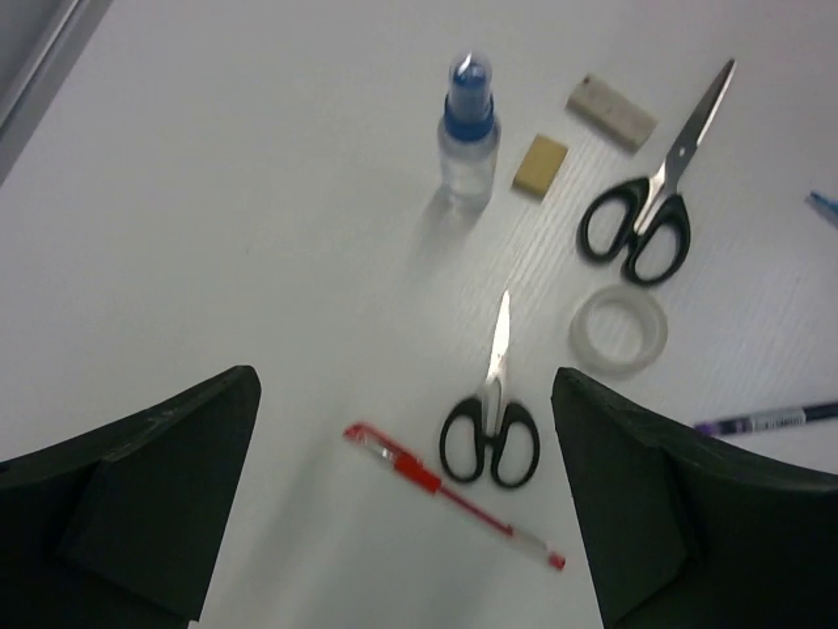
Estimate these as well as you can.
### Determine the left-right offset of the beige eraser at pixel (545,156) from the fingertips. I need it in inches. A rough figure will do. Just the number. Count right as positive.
3

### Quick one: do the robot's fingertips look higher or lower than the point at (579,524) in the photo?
Higher.

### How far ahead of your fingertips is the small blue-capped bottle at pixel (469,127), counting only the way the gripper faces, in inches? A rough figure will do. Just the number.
5

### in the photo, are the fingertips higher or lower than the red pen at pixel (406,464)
Higher.

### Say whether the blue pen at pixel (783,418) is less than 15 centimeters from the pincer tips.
No.

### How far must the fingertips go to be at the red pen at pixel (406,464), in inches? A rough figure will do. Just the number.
7

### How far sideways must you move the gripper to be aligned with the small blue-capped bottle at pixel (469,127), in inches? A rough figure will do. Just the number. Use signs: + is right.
1

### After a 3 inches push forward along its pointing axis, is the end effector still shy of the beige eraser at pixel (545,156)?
Yes.

